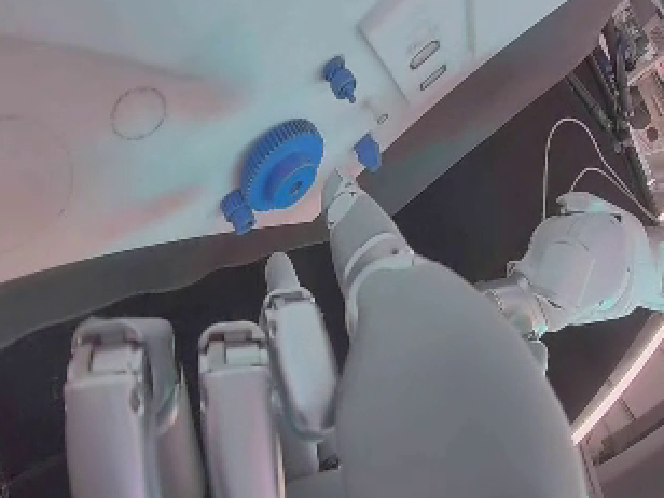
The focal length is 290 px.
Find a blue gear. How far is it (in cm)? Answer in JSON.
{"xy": [285, 160], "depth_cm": 17.2}
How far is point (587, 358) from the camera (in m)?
1.043
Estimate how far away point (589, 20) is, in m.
0.268
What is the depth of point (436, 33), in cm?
15.5
